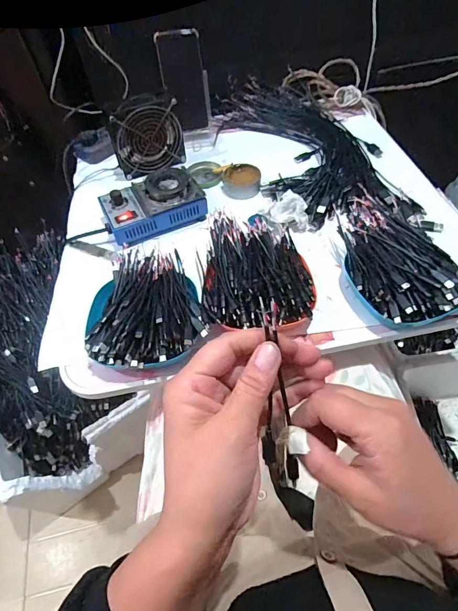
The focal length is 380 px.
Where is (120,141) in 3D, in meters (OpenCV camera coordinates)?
(-0.180, -0.271, 0.638)

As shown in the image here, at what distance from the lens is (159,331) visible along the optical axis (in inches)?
17.05

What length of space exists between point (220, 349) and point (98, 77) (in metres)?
0.682

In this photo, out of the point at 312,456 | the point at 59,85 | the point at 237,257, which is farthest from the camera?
the point at 59,85

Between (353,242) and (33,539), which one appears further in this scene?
(33,539)

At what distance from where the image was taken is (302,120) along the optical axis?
2.467ft

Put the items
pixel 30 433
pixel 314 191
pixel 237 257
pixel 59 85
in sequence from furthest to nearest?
pixel 30 433 → pixel 59 85 → pixel 314 191 → pixel 237 257

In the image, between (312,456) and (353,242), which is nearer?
(312,456)

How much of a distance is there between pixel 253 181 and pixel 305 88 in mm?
292

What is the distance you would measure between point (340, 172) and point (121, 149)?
0.368 metres

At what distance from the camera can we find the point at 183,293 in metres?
0.475

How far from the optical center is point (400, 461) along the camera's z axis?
0.232 meters

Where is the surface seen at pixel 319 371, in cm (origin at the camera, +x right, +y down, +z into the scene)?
(5.9, 4.4, 25.3)

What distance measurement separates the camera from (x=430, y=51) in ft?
2.847

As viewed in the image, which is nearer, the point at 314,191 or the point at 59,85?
the point at 314,191

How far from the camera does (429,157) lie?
3.579 feet

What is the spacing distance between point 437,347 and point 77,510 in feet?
3.041

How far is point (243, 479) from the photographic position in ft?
0.687

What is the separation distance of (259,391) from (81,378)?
305 mm

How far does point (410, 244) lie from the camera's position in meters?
0.494

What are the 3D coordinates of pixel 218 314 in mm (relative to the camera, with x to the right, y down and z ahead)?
(-13, 11, 454)

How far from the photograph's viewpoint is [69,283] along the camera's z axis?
54.6cm

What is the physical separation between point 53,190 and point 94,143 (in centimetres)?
16.6
